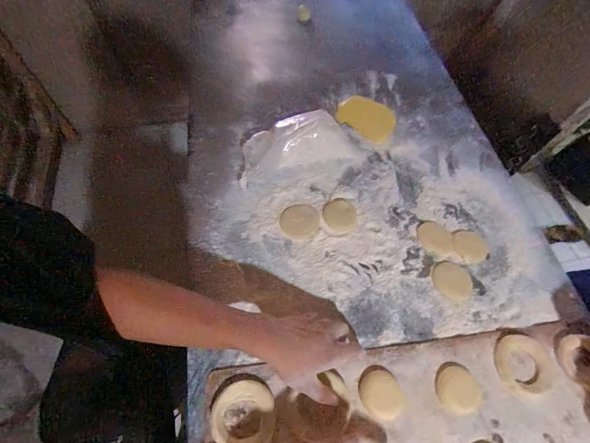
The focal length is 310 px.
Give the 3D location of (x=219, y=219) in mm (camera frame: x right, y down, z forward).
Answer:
(-132, -4, 543)

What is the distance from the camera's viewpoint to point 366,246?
1.768 feet

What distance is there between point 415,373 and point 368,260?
179mm

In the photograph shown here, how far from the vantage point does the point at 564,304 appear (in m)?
0.497

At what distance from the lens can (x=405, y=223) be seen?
1.863ft

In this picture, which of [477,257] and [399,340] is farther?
[477,257]

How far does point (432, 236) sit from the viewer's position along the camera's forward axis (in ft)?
1.828

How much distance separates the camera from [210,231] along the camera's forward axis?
52.7 centimetres

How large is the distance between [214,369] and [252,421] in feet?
0.273

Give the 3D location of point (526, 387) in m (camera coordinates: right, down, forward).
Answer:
(0.326, 0.233, 0.437)

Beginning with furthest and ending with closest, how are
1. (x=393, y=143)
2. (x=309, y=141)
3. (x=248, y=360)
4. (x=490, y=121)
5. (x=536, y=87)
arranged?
(x=490, y=121) → (x=536, y=87) → (x=393, y=143) → (x=309, y=141) → (x=248, y=360)

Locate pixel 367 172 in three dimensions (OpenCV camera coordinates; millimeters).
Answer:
(145, -98, 617)

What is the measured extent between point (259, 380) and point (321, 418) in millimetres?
92

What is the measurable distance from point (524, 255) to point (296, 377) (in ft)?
1.485

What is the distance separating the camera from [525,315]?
1.612ft

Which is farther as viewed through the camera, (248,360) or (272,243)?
(272,243)

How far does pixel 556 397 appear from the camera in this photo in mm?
430

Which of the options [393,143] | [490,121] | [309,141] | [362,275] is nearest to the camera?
[362,275]

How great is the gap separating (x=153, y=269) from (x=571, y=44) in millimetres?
1721

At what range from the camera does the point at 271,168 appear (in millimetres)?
572

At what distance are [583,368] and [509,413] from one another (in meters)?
0.137

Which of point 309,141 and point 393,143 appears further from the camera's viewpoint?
point 393,143

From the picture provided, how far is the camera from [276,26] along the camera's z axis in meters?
0.906
